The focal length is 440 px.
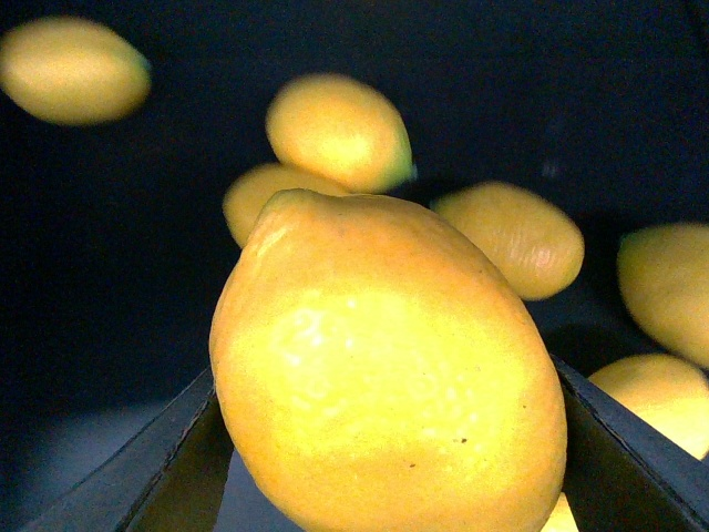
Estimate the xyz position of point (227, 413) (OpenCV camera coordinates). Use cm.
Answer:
(-2.2, 2.4, 7.5)

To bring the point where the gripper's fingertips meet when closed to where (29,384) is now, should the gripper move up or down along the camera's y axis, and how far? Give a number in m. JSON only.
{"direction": "down", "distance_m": 0.035}

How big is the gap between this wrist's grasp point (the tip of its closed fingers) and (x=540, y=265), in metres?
0.151

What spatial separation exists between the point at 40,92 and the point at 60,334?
13.9 cm

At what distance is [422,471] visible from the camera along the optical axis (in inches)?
2.60

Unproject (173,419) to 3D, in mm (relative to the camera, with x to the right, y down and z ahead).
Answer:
(-31, 25, 74)

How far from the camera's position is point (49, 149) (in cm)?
27.0

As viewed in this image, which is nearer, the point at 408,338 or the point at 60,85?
the point at 408,338

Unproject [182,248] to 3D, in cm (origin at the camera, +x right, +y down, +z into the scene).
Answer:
(-9.9, -1.3, 25.2)

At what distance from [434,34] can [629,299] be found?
0.720 ft

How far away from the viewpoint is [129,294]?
242mm

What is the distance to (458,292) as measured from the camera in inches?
2.76

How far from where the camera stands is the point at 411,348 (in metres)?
0.065

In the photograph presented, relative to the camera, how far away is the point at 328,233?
7.1cm

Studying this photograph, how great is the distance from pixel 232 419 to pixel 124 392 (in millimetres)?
183

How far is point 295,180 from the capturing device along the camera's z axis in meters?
0.234

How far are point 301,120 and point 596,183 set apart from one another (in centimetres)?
18.7

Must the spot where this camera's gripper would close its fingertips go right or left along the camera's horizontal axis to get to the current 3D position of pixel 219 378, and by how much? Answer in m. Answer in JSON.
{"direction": "left", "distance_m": 0.031}

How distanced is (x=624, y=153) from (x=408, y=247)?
283 millimetres

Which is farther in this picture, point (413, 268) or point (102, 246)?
point (102, 246)

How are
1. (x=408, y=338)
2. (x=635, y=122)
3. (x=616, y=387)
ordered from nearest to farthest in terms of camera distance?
1. (x=408, y=338)
2. (x=616, y=387)
3. (x=635, y=122)

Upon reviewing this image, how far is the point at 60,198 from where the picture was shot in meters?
0.259

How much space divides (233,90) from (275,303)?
0.262 metres

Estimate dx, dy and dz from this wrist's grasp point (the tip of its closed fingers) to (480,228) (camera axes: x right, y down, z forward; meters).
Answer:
(0.056, -0.044, 0.126)

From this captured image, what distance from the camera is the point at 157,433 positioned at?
71 millimetres

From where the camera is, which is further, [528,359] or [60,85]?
[60,85]

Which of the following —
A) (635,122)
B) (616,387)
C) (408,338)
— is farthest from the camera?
(635,122)
